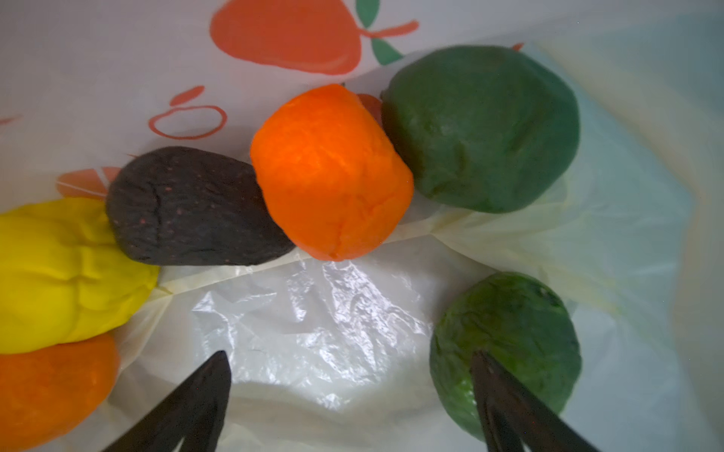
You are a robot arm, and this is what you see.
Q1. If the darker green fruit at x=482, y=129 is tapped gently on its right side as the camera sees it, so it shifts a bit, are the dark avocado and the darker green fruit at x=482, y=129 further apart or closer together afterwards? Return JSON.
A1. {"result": "closer together"}

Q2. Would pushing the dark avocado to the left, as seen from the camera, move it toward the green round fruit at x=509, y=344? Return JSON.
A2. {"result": "no"}

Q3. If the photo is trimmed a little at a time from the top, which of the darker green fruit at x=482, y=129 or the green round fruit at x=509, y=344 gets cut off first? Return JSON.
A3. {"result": "the darker green fruit"}

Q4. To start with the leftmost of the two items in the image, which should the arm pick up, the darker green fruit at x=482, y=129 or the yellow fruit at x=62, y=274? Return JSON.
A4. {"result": "the yellow fruit"}

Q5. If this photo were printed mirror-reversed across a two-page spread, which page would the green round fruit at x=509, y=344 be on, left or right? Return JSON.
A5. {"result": "left"}

